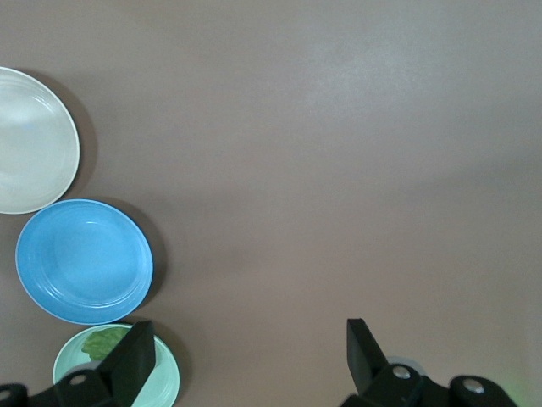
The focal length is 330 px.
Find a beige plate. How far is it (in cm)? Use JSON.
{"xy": [34, 140], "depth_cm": 46.2}
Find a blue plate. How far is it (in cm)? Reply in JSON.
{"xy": [85, 260], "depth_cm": 50.4}
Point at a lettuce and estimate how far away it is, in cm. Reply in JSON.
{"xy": [106, 342], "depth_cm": 52.7}
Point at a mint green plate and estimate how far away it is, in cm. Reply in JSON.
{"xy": [165, 382], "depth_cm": 54.3}
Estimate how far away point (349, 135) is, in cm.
49.1
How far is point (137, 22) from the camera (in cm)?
44.6
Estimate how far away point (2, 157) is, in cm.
46.3
